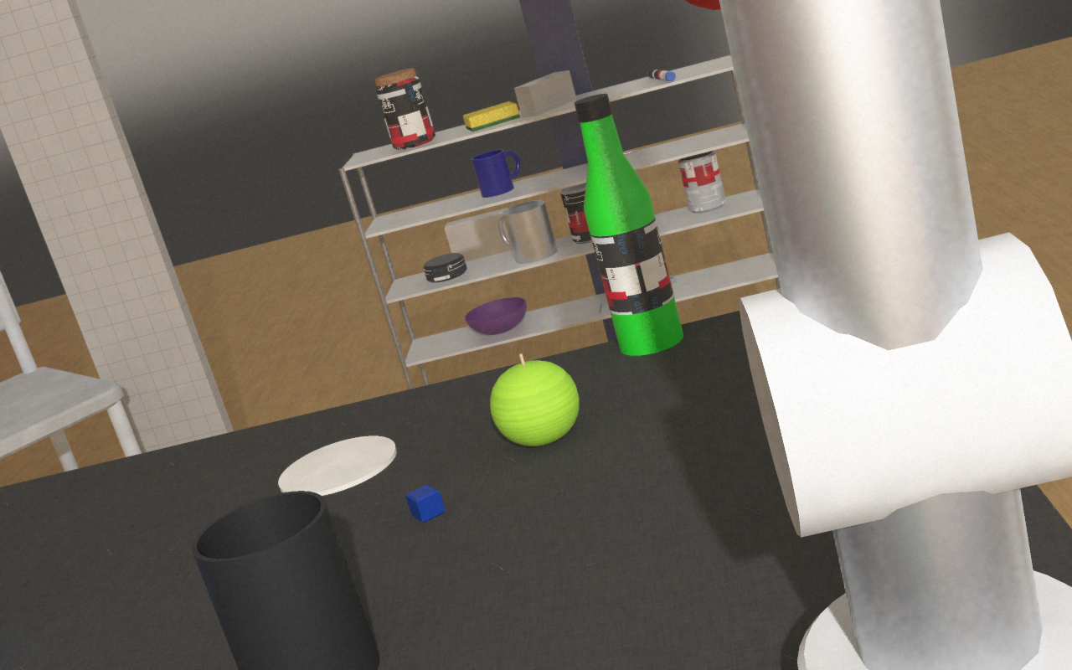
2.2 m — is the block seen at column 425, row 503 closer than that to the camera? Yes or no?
yes

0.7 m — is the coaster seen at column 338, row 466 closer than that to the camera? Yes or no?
no

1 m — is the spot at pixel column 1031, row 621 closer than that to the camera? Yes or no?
yes

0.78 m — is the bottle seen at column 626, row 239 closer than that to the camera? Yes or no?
no

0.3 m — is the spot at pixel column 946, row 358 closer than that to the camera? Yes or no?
no

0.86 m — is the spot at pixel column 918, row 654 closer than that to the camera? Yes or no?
yes

